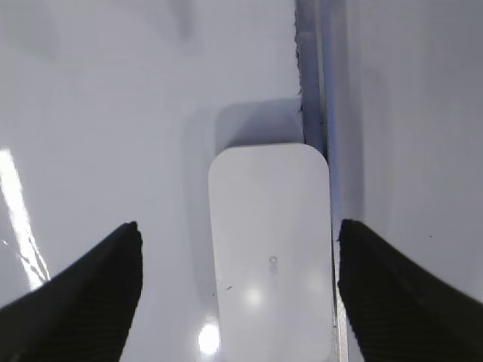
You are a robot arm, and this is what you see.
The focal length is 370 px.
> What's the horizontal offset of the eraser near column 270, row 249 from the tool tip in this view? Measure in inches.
0.7 right
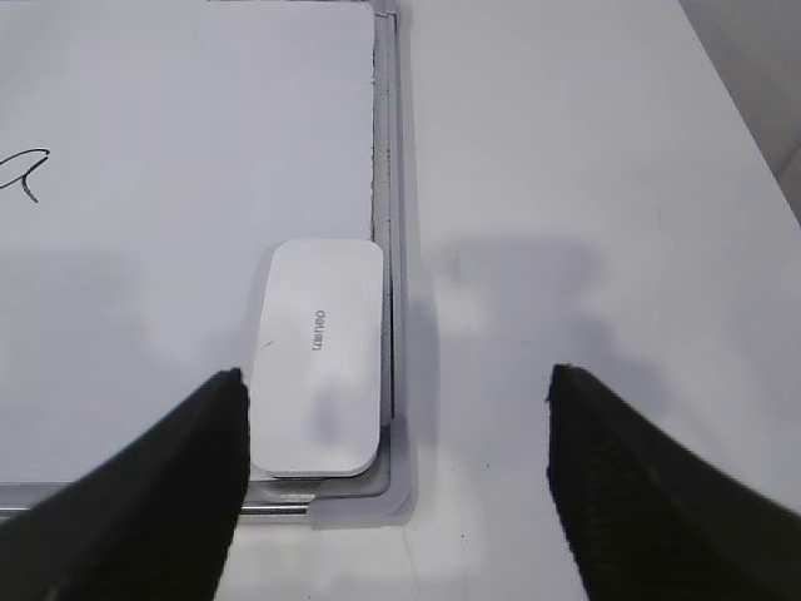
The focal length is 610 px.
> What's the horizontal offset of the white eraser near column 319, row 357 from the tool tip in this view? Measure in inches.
1.4 left
